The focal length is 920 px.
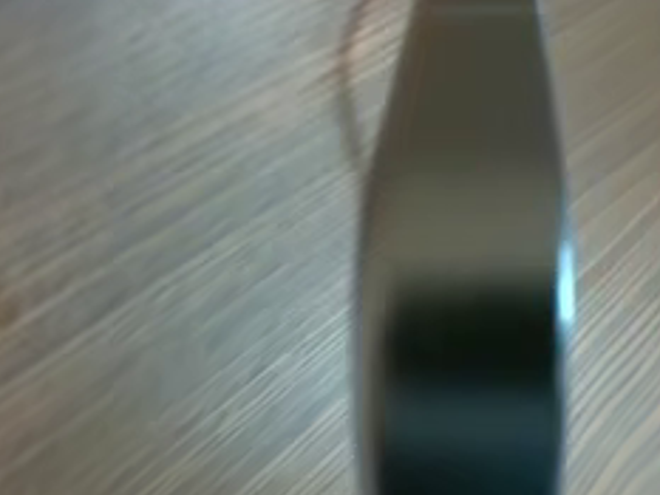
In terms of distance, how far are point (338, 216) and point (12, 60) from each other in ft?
0.327

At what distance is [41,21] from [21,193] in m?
0.036

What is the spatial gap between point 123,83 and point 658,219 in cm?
27.8

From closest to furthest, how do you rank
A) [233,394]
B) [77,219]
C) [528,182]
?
1. [528,182]
2. [77,219]
3. [233,394]

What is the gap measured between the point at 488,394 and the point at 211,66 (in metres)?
0.203

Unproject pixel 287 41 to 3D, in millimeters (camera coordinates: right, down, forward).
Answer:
(-10, -54, 251)

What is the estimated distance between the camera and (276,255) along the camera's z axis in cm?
25.6

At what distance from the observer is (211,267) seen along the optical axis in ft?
0.791

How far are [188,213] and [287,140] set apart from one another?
3.7cm

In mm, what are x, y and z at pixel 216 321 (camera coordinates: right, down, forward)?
(-28, 19, 244)

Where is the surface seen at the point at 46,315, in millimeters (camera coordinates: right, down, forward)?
(-61, 15, 212)

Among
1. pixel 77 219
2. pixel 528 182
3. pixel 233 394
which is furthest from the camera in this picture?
pixel 233 394

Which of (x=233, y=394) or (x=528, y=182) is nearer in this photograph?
(x=528, y=182)

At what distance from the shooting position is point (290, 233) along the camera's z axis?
258mm

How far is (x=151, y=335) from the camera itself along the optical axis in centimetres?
23.1

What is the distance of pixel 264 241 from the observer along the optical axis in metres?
0.252

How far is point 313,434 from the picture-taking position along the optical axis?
272mm

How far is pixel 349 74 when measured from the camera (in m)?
0.268

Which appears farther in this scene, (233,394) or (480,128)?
(233,394)

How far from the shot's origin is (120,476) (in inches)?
8.98

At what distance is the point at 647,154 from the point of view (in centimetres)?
39.9

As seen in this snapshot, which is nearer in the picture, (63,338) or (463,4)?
(463,4)
